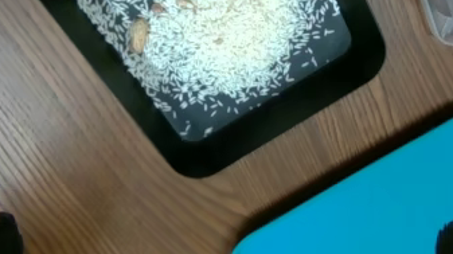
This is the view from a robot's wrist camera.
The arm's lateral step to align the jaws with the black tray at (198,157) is 28 millimeters to the left.
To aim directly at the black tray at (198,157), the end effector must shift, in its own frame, down.
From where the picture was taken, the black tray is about 365 millimeters away.
